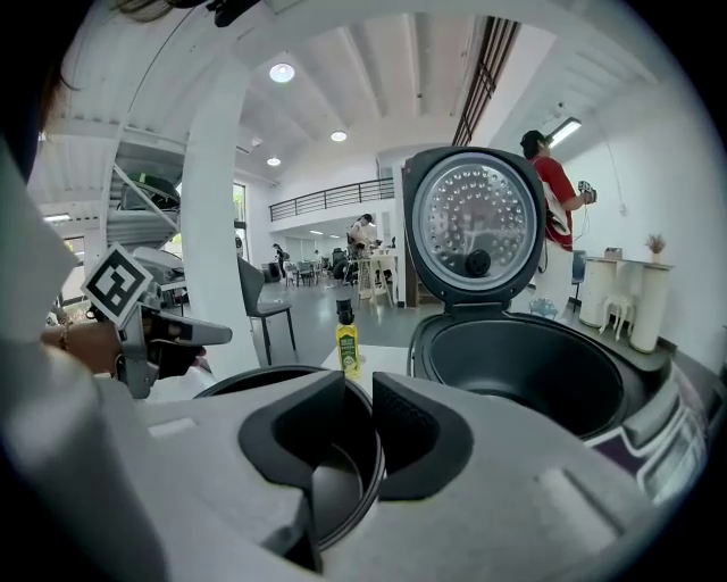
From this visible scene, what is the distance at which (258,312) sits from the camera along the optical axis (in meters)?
1.021

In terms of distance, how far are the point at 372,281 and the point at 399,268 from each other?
43.1 cm

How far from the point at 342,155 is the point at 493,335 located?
7.059 m

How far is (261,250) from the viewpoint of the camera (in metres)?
5.991

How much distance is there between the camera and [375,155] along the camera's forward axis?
5.179 meters

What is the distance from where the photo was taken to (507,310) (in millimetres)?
261

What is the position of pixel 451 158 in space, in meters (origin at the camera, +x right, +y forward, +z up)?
(0.146, 0.217, 0.203)

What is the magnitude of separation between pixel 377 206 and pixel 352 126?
324.6 centimetres

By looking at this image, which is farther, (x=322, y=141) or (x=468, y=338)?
(x=322, y=141)

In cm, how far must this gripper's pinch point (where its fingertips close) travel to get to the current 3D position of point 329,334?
179.0

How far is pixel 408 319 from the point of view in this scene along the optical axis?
6.627 feet

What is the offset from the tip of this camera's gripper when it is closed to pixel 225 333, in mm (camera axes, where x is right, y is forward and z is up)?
(-172, 84, -10)

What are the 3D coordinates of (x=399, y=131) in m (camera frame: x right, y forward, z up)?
(1.362, 4.678, 5.371)

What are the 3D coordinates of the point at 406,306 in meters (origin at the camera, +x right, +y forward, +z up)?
(0.653, 2.375, -0.285)

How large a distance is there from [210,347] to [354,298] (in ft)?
7.993

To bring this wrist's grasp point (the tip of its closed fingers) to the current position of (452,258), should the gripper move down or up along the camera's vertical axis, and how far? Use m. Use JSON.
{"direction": "up", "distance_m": 0.101}

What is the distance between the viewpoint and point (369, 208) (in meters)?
5.582

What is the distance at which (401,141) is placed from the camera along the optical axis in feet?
15.884

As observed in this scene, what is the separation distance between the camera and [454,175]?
232 millimetres

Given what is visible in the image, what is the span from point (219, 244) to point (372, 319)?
1.759m

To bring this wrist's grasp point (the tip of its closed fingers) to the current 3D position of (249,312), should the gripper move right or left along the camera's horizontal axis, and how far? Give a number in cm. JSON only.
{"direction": "left", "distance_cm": 68.9}

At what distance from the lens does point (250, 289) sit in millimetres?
950

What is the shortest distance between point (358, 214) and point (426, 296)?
171.71 inches

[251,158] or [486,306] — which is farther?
[251,158]

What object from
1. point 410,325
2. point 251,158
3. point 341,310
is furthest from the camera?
point 251,158

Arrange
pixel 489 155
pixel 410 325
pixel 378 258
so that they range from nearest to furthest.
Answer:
1. pixel 489 155
2. pixel 410 325
3. pixel 378 258

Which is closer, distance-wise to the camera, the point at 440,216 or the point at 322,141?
the point at 440,216
